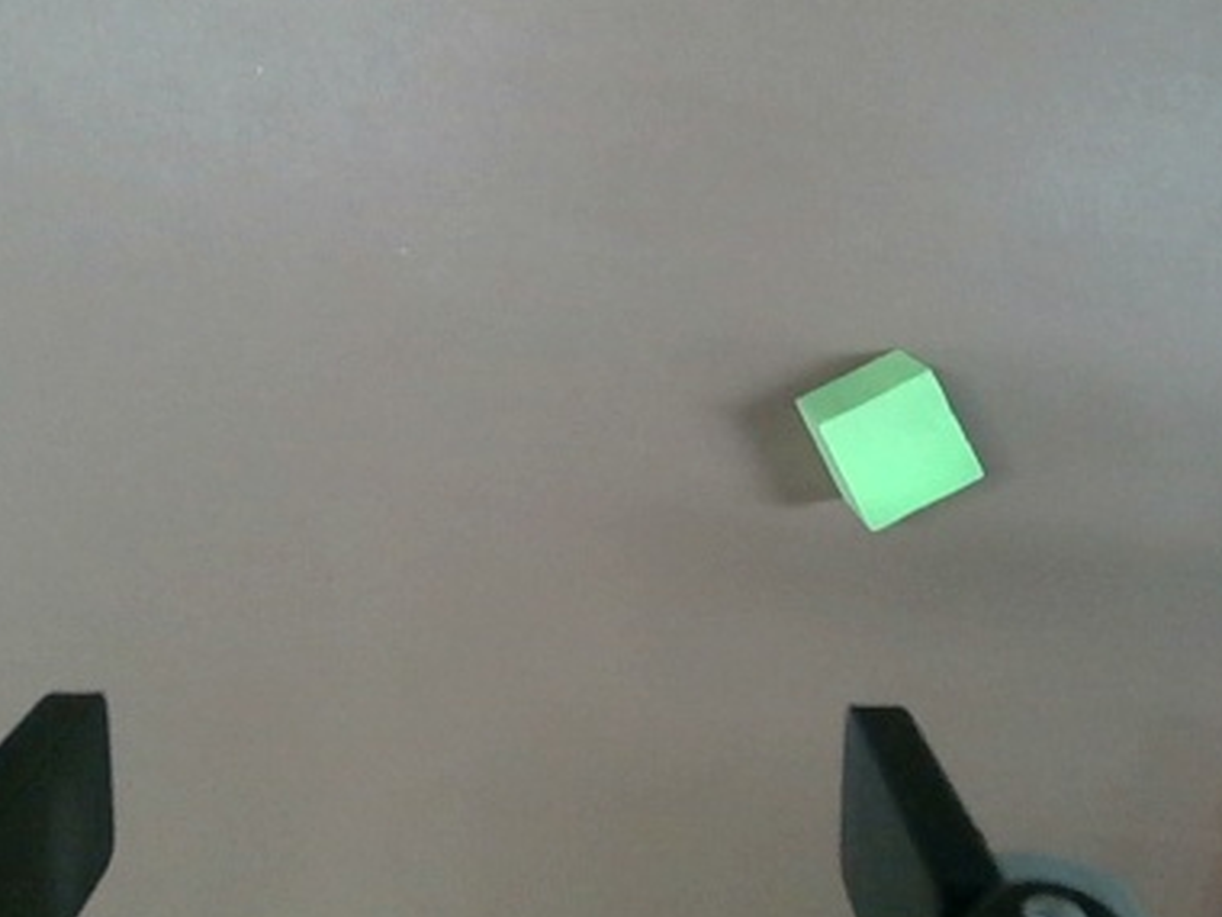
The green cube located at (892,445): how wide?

roughly 6.3 centimetres

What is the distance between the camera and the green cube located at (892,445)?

That's 59.5 centimetres.

